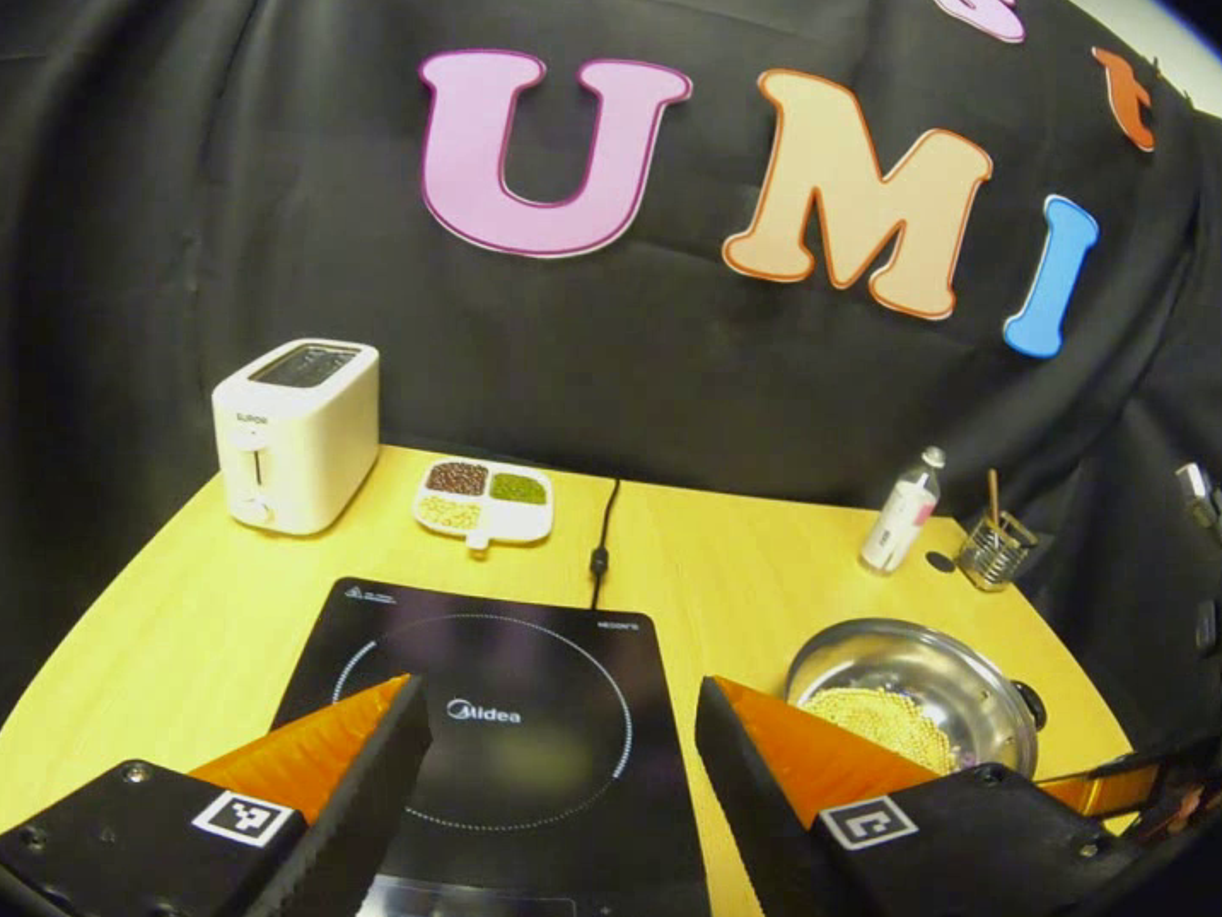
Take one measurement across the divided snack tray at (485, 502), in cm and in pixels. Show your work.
Actual size ≈ 15.5 cm
Opposite edges: (414, 499), (551, 512)
Size in pixels = √((551 - 414)² + (512 - 499)²) = 138 px
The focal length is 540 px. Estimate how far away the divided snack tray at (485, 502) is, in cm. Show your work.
Depth = focal length × actual size / size in pixels = 540 × 15.5 / 138 = 60.7 cm
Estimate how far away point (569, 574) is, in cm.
53.0
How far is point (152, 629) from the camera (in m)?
0.33
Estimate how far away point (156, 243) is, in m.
0.54
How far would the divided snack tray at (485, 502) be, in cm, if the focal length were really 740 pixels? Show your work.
Depth = focal length × actual size / size in pixels = 740 × 15.5 / 138 = 83.1 cm
